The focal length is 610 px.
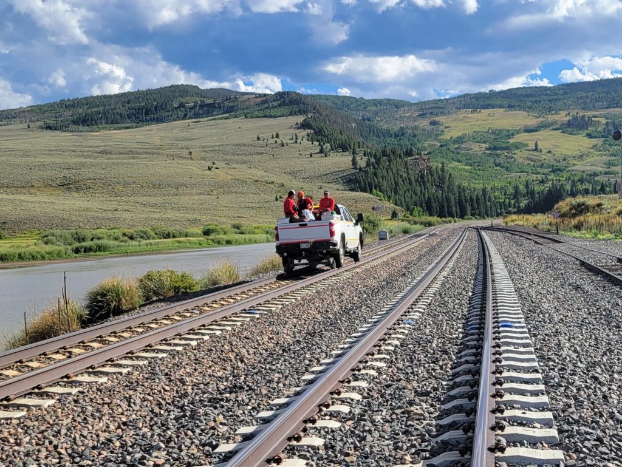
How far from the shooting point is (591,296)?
12.6 metres

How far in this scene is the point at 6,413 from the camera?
18.3 feet

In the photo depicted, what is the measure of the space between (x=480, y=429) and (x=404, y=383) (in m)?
1.81

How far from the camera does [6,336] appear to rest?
12648mm

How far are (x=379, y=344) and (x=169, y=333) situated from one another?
3185 millimetres

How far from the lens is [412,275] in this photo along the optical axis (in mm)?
17844

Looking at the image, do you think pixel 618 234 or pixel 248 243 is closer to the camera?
pixel 618 234

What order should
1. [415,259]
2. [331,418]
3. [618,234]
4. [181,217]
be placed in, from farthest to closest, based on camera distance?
1. [181,217]
2. [618,234]
3. [415,259]
4. [331,418]

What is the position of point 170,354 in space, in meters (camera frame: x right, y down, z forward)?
(-1.83, 1.58, 7.97)

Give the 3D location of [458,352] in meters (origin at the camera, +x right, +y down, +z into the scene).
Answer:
(1.83, 1.48, 7.57)

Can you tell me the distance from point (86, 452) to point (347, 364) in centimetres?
299

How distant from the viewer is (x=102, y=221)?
68.9 m

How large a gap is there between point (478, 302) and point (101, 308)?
896cm

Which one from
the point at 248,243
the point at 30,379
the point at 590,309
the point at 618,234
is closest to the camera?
the point at 30,379

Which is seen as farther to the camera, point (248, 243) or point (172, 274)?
point (248, 243)

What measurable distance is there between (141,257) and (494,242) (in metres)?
23.8

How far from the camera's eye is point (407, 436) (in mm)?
4746

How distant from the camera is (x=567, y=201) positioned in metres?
74.5

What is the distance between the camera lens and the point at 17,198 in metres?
79.7

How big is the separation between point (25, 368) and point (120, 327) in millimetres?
2389

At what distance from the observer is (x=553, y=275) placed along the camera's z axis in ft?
55.9

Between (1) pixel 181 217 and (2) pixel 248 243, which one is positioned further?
(1) pixel 181 217

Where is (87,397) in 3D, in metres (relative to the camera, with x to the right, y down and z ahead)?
(-2.24, 1.64, 6.12)
